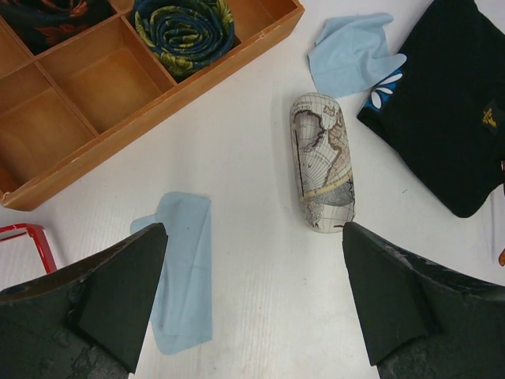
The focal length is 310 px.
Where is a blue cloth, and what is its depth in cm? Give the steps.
Location: (181, 315)
Edge pixels: (169, 193), (174, 353)
Apparent size = sqrt((174 - 169)^2 + (353 - 193)^2) = 160 px
Real size ≈ 15.6 cm
Distance = focal length * real size / apparent size = 310 * 15.6 / 160 = 30.2 cm
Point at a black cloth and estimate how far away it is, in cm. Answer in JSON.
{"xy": [443, 116], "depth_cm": 40.1}
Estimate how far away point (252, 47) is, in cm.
32.2
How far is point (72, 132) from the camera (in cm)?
29.4
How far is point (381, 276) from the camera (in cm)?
10.2
